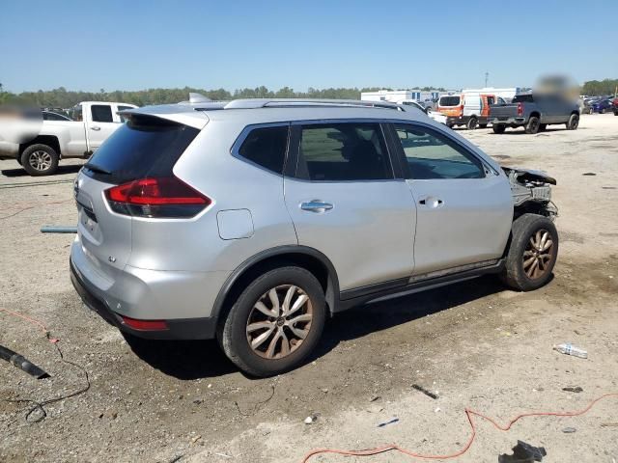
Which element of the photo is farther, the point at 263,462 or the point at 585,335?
the point at 585,335

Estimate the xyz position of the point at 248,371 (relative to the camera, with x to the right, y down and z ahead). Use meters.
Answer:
(-0.39, 0.91, 3.46)

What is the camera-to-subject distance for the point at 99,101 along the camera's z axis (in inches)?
555

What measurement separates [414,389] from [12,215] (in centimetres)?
767

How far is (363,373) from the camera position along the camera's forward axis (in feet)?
12.0

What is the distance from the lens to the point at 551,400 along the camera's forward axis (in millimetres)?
3285

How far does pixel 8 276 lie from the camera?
5555 mm

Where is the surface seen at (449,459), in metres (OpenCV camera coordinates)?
(0.73, 1.19, 2.78)

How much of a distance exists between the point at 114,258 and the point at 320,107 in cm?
172

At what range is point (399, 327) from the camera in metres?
4.40

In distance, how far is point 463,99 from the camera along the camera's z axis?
2966 cm

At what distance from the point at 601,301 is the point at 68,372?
4529 mm

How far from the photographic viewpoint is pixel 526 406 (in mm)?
3229

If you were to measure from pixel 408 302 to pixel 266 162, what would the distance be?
229 centimetres

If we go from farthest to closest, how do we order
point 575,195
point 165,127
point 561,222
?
point 575,195 → point 561,222 → point 165,127

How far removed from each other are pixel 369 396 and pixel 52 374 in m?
2.13

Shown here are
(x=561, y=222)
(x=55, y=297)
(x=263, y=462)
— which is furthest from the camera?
(x=561, y=222)

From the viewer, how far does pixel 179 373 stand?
3660 mm

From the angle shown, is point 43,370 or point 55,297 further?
point 55,297

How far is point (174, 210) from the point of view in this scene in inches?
118

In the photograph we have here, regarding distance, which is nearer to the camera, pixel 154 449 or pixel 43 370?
pixel 154 449

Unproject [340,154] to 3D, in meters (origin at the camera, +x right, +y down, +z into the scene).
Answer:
(0.22, -0.54, 3.76)

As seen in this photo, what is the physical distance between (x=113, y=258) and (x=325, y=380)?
1.58m
